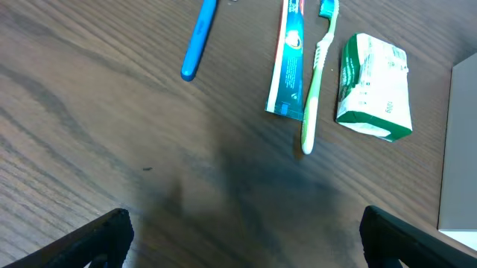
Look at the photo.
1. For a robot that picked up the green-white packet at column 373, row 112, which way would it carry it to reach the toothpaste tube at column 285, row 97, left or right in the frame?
left
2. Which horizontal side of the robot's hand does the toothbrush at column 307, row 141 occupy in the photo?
right
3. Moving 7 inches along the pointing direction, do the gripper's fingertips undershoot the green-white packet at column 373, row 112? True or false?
false
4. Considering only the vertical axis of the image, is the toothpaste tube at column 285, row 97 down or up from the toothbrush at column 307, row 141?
up
